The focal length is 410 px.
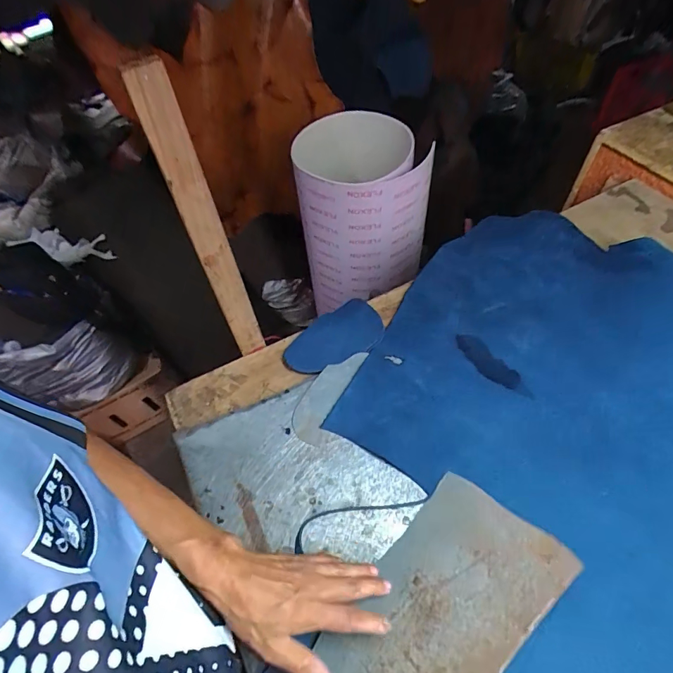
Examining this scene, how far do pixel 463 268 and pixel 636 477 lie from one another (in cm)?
37.8

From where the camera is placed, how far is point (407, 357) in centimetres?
60.6

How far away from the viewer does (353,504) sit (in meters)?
0.497

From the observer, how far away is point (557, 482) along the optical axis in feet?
1.633

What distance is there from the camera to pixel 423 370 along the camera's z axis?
0.588 metres

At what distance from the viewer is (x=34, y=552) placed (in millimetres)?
219

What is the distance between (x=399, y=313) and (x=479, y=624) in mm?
419

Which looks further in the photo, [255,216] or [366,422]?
[255,216]

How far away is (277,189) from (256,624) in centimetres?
110.7

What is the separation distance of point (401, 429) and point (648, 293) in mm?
436

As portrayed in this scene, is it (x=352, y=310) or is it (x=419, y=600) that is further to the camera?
(x=352, y=310)

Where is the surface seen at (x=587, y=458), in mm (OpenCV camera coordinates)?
(323, 157, 526)

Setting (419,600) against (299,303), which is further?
(299,303)

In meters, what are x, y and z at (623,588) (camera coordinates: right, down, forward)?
(0.304, 0.267, 0.434)

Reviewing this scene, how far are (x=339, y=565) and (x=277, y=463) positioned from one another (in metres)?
0.148

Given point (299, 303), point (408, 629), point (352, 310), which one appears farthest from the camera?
point (299, 303)

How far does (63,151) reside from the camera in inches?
51.42

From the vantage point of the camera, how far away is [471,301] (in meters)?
0.661

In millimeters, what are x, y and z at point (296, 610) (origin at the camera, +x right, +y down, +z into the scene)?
(-36, 242, 361)

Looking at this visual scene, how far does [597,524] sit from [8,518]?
55.2 cm

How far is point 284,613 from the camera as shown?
36.0 centimetres

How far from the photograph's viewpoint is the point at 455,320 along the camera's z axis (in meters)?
0.640

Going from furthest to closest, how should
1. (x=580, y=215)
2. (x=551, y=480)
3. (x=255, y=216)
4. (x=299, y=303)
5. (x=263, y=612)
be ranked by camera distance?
(x=299, y=303) → (x=255, y=216) → (x=580, y=215) → (x=551, y=480) → (x=263, y=612)
